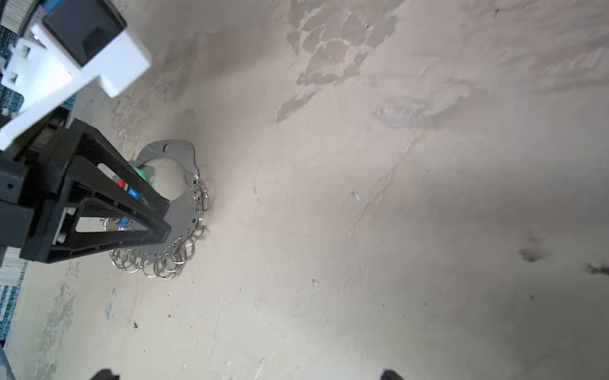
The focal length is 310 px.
What is the distance between the camera and the surface at 268,213 in centimetres? A rough figure will do.
21cm.
Which has the larger depth value, the surface at 181,2 or the surface at 378,185?
The surface at 181,2.
Tell me the distance from the camera to the surface at 259,217. I need it in centimetres. A rough figure will do.
22cm.
Has the surface at 283,368 got more than 30cm of space between it and the camera? Reply YES or NO.
NO.
hey which is further back, the surface at 240,118 or the surface at 381,167
The surface at 240,118.
